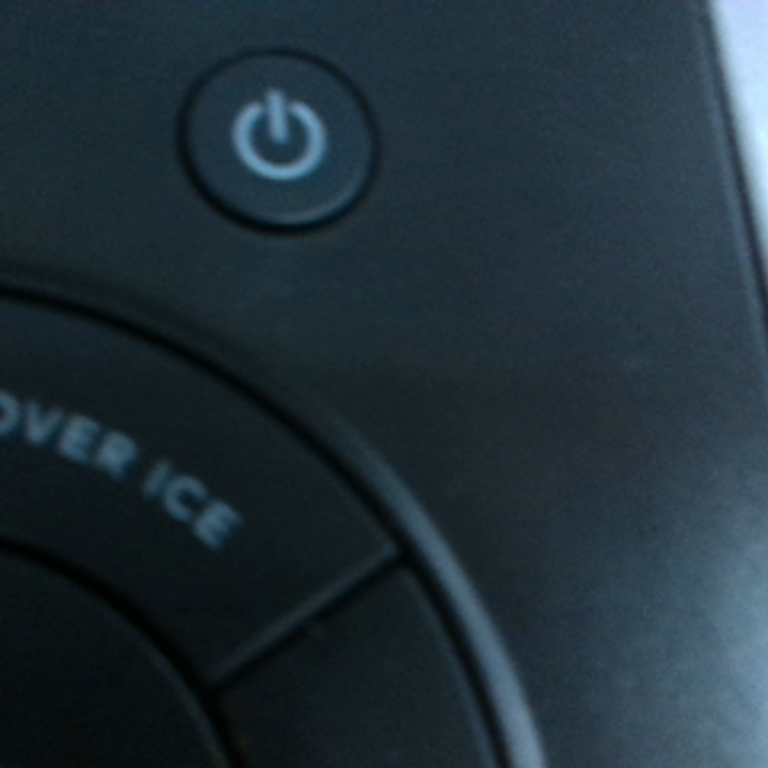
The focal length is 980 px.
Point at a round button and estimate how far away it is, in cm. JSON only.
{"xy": [280, 129], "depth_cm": 6.2}
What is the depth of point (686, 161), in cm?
6.5
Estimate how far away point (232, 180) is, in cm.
6.0
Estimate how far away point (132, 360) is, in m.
0.056
